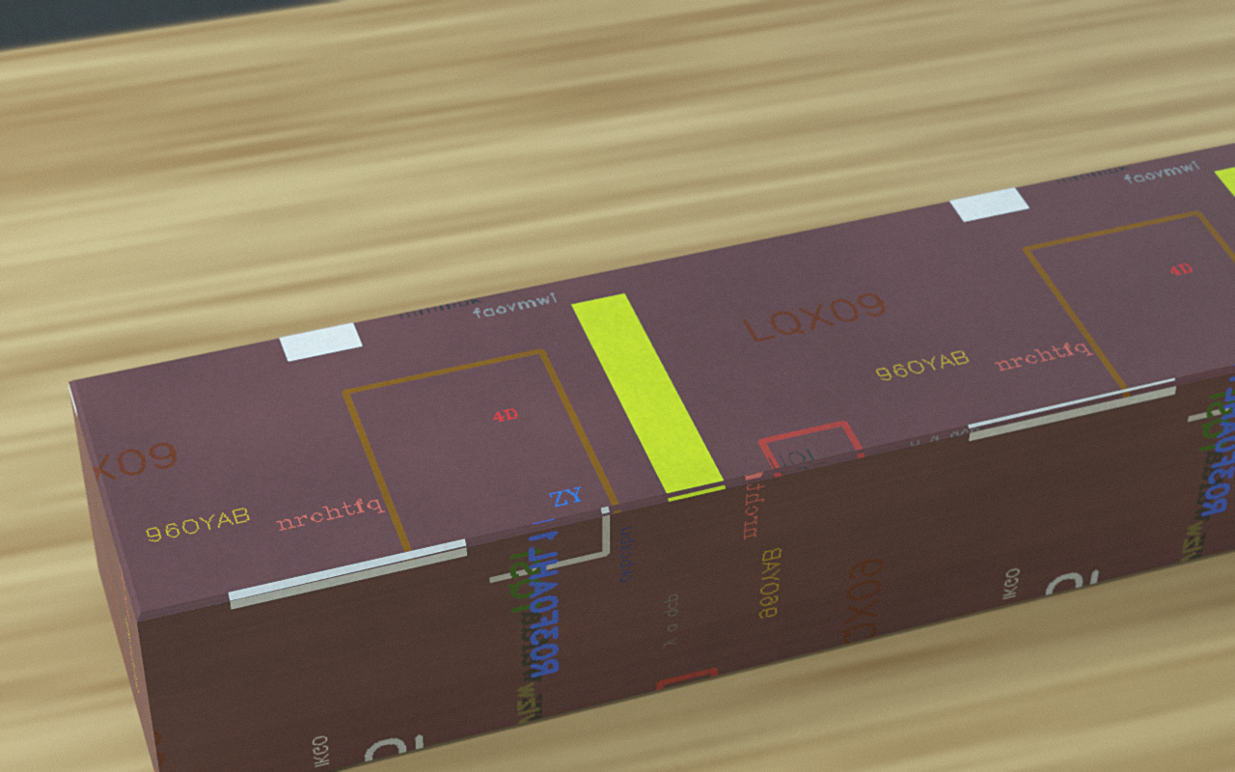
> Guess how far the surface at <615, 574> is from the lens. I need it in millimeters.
373 mm.
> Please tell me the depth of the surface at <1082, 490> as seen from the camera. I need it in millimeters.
393 mm.
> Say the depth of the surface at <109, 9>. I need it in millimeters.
1612 mm.
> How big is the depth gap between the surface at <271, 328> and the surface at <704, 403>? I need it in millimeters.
70 mm.
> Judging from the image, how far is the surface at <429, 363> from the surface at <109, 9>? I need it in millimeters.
1273 mm.
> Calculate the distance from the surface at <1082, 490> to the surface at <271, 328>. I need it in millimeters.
137 mm.
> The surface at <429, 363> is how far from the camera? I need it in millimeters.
386 mm.
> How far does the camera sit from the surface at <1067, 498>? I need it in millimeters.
393 mm.
